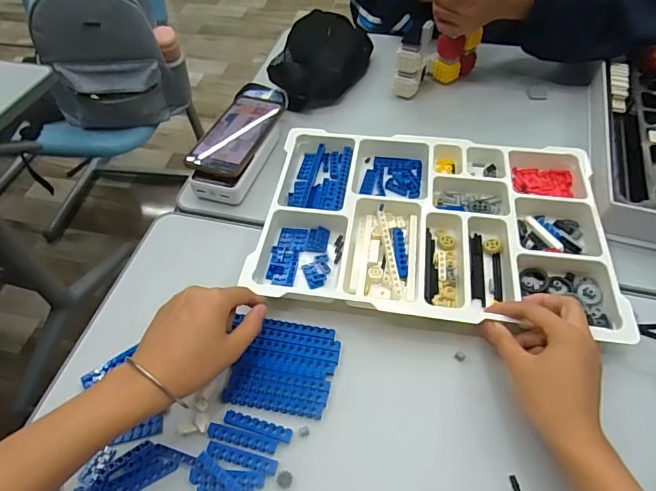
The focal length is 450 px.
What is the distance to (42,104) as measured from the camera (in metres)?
1.093

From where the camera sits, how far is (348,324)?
454 mm

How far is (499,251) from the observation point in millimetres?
492

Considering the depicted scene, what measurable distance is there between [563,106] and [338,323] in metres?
0.493

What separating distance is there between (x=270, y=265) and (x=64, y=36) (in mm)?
766

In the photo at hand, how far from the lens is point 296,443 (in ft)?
1.296

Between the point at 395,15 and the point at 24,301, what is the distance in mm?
1304

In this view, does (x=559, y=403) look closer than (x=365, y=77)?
Yes

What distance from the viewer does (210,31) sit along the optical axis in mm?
2051

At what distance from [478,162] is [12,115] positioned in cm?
74.1

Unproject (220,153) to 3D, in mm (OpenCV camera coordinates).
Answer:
(-136, -117, 559)

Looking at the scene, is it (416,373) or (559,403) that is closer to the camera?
(559,403)

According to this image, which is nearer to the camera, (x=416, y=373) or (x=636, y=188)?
(x=416, y=373)

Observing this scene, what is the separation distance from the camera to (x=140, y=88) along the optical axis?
40.68 inches

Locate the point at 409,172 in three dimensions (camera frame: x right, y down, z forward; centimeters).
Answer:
(10.6, -9.4, 57.7)

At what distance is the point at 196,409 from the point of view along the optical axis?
411 millimetres

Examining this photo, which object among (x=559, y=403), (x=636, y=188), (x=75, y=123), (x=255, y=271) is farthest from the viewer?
(x=75, y=123)

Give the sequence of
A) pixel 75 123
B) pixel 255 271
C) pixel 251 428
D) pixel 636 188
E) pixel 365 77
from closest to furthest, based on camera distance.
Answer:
pixel 251 428 < pixel 255 271 < pixel 636 188 < pixel 365 77 < pixel 75 123

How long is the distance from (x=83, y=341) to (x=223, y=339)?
0.616 ft

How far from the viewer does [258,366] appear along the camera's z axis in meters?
0.432

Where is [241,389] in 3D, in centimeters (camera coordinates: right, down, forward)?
(-8.1, 13.6, 42.0)

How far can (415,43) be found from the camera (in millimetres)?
626

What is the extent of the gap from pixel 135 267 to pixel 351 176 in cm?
27.8
